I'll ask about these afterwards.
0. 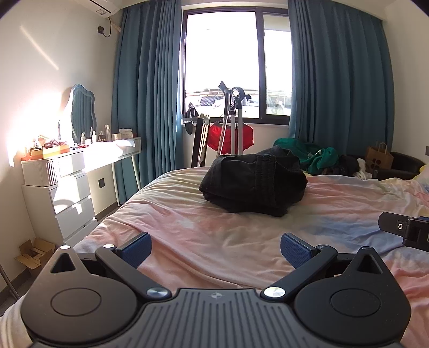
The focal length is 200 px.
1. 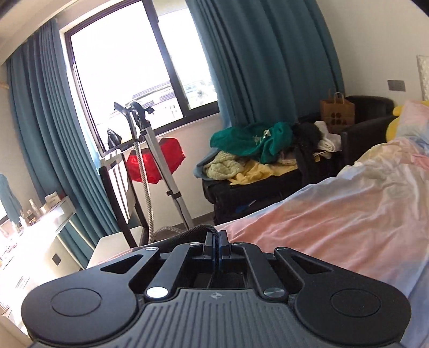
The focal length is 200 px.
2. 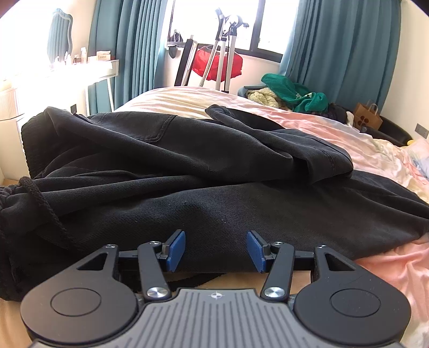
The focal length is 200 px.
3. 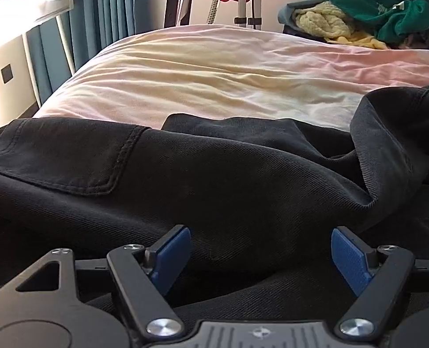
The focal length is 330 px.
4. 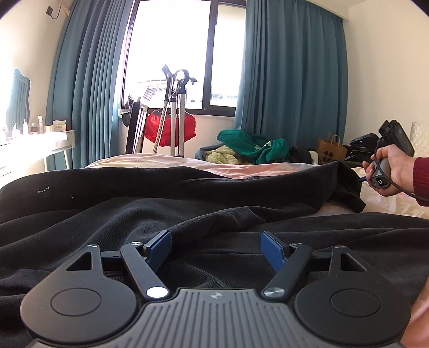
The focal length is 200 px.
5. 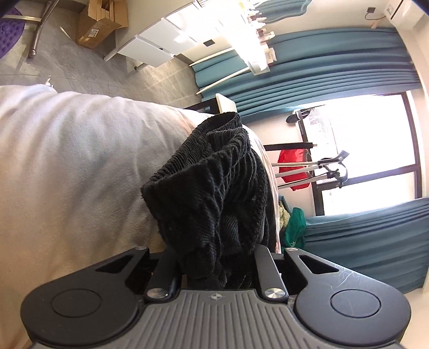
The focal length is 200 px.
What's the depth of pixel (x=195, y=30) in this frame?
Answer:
2.9 feet.
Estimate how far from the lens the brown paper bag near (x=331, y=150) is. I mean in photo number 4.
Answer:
5.5 feet.
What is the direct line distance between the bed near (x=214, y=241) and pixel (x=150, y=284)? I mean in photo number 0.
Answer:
1.2 feet.
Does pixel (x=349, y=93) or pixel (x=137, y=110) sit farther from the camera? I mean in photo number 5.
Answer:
Pixel (x=349, y=93).
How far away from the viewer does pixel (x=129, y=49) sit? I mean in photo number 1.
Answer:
4.5 feet.
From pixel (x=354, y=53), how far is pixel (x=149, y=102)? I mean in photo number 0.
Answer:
7.7 feet.
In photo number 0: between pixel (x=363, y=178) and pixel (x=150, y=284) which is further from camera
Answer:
Pixel (x=363, y=178).
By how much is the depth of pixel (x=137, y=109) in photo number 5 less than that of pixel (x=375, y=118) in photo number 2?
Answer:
3.7 feet.
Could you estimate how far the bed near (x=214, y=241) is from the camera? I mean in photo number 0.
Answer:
1.4 feet.
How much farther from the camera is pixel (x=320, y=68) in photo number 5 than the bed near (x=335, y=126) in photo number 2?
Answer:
2.6 feet.
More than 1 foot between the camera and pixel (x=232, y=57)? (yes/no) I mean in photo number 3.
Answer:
Yes.
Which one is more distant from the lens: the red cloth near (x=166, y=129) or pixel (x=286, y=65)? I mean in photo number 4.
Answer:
Pixel (x=286, y=65).
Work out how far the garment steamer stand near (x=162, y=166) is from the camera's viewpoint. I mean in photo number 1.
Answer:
3.4 feet.
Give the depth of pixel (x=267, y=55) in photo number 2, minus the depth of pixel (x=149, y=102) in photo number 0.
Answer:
-1.1 feet.
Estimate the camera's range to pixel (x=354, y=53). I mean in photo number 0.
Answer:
4.5 feet.
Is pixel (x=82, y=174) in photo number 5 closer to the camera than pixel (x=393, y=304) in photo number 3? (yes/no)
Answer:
No.
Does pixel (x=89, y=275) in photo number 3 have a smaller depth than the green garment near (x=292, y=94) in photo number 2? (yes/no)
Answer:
Yes.
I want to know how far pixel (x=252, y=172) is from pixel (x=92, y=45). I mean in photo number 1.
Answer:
6.4 feet.
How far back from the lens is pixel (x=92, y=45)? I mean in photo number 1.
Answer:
4.2 feet.
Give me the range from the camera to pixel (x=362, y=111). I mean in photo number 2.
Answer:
4.7 feet.
